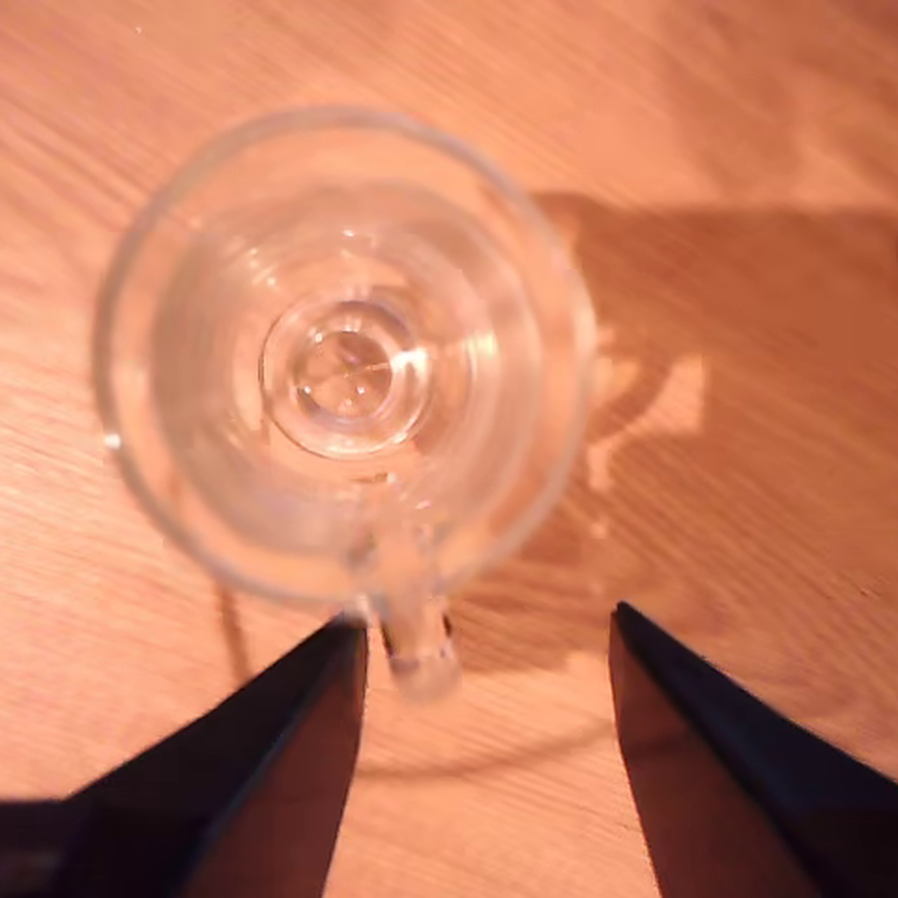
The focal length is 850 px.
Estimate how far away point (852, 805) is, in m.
0.076
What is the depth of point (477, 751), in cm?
22.9
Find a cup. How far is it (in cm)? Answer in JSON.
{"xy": [343, 354], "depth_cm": 21.8}
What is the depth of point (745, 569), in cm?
23.8
